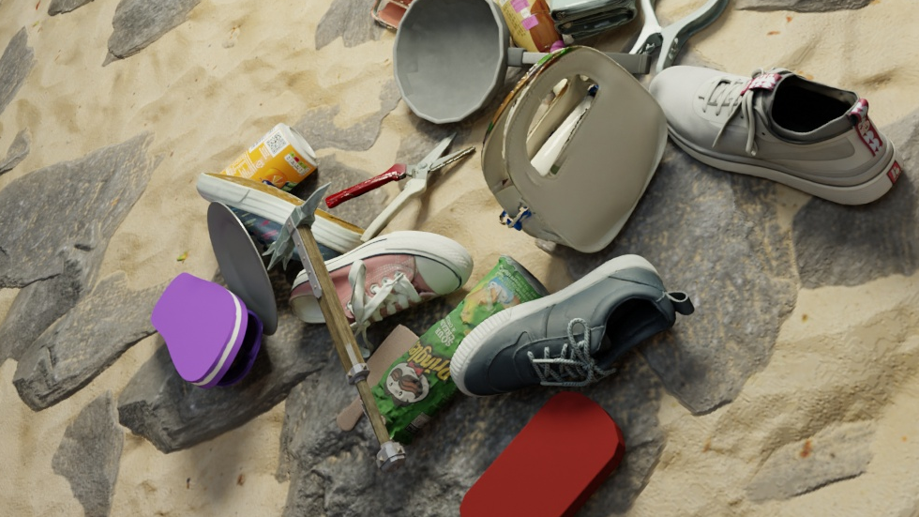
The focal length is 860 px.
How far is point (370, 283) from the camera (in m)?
0.927
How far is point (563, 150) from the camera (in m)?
0.835
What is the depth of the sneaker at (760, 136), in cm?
83.6
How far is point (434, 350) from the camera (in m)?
0.863
